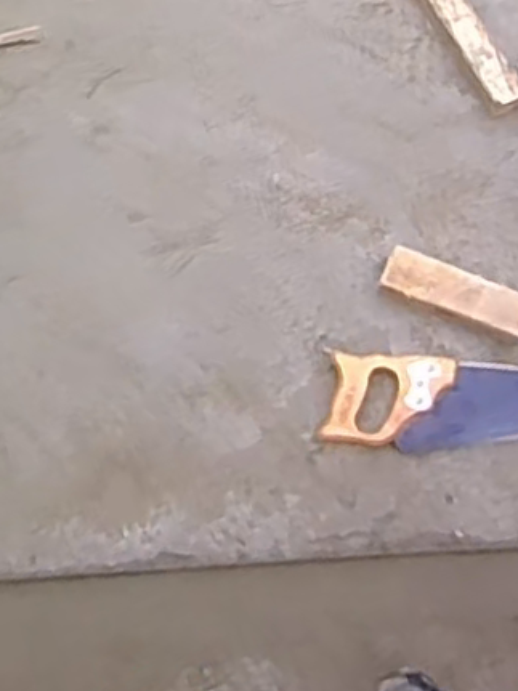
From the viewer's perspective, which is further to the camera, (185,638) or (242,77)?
(242,77)

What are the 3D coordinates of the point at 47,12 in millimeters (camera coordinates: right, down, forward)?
(-342, -537, 1522)

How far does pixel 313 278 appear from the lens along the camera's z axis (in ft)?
4.57

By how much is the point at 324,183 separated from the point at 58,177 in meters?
0.40

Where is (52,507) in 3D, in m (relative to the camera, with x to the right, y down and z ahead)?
(-0.274, 0.210, 1.343)

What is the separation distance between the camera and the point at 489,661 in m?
1.29

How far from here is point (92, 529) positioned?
4.369ft

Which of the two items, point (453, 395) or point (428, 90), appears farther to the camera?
point (428, 90)

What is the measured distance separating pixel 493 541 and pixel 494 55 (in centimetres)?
71.2

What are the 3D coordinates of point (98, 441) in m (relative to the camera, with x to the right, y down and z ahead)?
(-0.217, 0.126, 1.360)

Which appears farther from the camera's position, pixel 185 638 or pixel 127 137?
pixel 127 137

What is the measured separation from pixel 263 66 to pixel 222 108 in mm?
95

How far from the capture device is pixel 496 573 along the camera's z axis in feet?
4.28

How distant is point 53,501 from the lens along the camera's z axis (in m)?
1.34

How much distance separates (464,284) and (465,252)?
3.55 inches

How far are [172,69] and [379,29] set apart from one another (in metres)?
0.34

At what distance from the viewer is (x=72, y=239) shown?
141.7cm

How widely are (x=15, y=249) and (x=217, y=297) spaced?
1.001 ft

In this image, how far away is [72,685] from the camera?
1.30 metres

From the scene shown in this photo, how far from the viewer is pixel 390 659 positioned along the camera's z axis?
1.29 meters

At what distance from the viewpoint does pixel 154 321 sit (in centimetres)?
139.1
